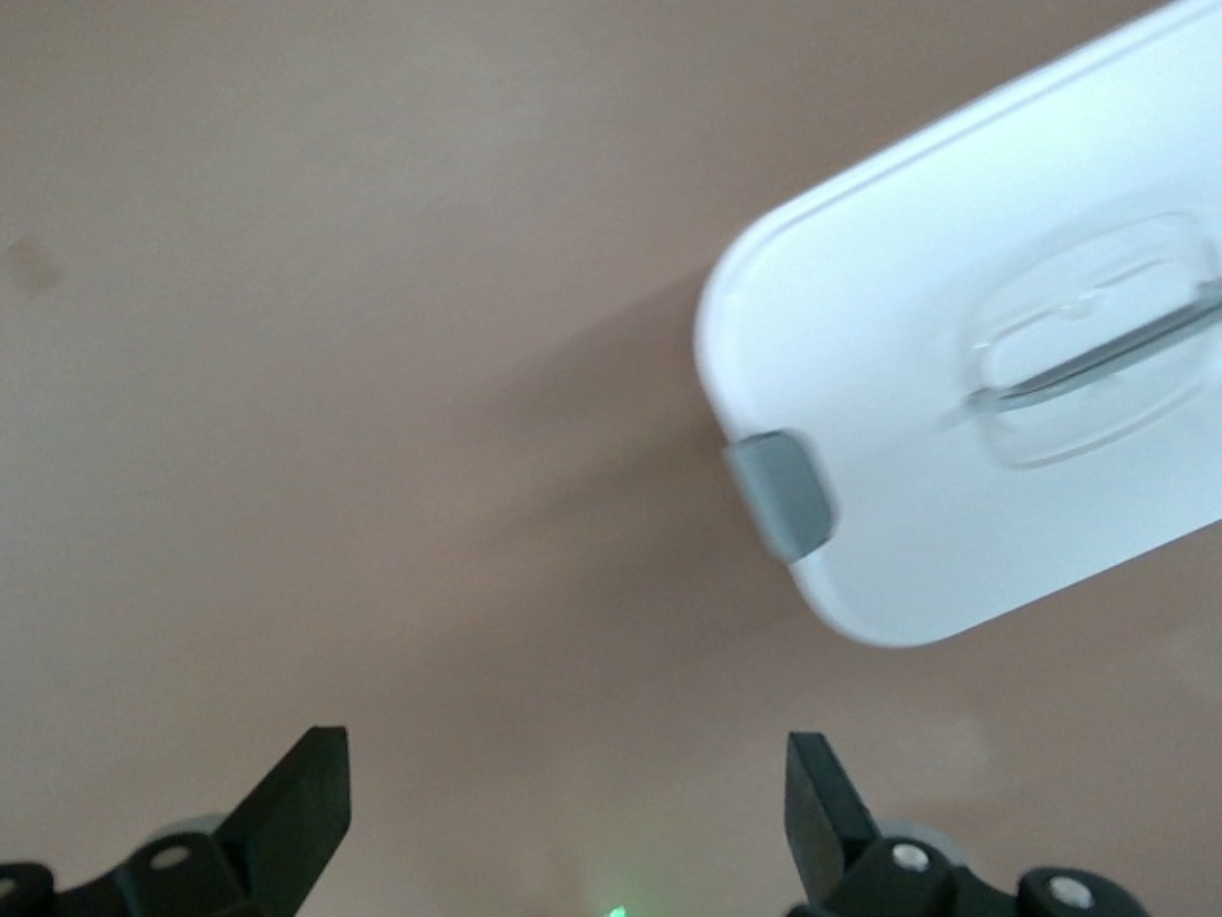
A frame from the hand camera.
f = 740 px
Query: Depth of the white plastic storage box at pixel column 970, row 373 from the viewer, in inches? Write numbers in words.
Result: Thirteen inches
